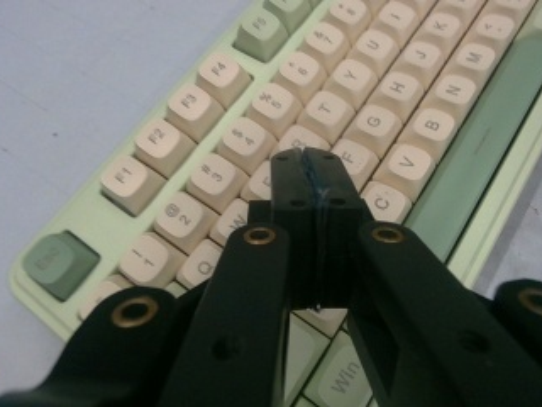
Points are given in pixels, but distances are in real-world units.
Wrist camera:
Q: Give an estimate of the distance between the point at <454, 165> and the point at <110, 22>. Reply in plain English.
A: It's about 21.7 cm.
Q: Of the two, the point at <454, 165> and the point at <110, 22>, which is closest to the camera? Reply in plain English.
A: The point at <454, 165> is the nearer one.
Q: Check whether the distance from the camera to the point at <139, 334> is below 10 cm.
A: yes
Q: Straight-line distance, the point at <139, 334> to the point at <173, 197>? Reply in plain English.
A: Roughly 7.9 cm in a straight line.
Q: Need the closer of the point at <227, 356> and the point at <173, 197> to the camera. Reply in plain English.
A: The point at <227, 356> is nearer.
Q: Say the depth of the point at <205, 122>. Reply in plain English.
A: About 14.6 cm from the camera.
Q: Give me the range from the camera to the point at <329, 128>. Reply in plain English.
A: That's 14.1 cm.
